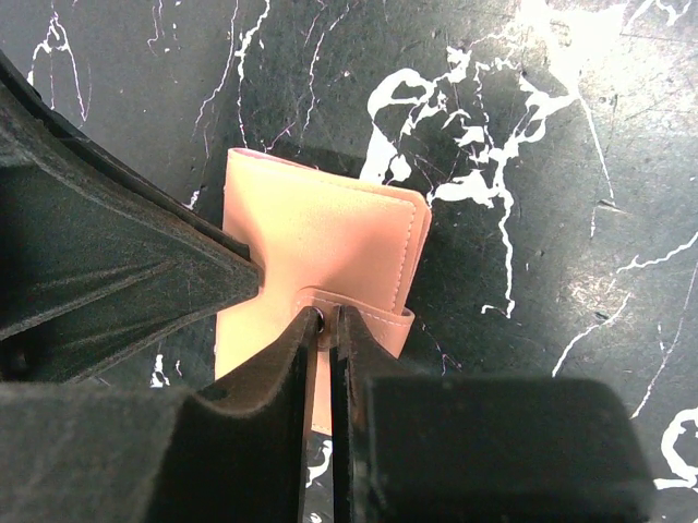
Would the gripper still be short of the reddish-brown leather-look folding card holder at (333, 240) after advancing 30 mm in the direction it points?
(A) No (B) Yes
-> A
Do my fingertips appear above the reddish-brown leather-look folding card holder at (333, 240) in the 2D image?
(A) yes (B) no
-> B
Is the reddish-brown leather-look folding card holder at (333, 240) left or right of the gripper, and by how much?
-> 3 mm right.
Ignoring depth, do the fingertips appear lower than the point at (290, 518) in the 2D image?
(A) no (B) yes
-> A
